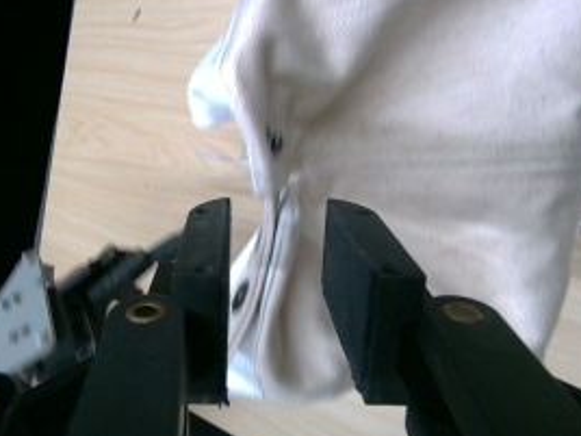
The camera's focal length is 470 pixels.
### How far is point 1,345 to point 14,339? Answer in centimetres.
about 0.8 centimetres

### What's the distance to point 14,339 from the camera position? Answer in centimetres.
about 24.8 centimetres

### Which one's further back, point 165,98 or point 1,345?
point 165,98

### Checking: how far is point 165,98 from point 155,18? Answer in centimetres.
about 8.6 centimetres

### Need depth of point 157,215 from the camera. Answer in centimetres.
about 47.0 centimetres

### How far are point 241,196 and point 157,215 from each other? Answer in centimetres.
about 10.3 centimetres

